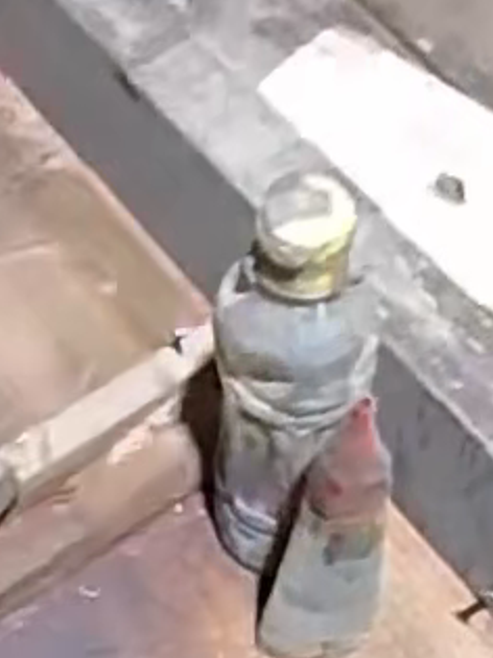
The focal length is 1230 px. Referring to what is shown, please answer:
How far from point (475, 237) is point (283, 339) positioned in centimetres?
24.3

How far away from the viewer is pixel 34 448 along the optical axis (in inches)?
21.87

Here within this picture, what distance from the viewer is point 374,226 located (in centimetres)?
52.5

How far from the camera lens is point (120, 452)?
581 mm

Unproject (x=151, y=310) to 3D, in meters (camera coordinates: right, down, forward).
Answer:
(-0.049, -0.009, 0.642)

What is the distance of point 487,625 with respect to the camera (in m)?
0.54

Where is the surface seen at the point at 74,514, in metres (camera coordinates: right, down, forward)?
(-0.076, 0.082, 0.542)

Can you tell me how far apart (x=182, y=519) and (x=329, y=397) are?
16.5 centimetres

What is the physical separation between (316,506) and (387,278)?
0.13 m

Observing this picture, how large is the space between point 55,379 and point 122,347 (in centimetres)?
3.7

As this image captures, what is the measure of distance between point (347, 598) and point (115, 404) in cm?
16.0

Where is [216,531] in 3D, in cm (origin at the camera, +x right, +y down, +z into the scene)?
(-1.4, 9.3, 55.8)

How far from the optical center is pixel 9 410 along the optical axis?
0.60 meters

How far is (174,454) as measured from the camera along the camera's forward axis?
558 millimetres

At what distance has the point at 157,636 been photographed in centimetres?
53.9

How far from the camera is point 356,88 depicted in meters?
0.67

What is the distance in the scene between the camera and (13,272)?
67.6cm
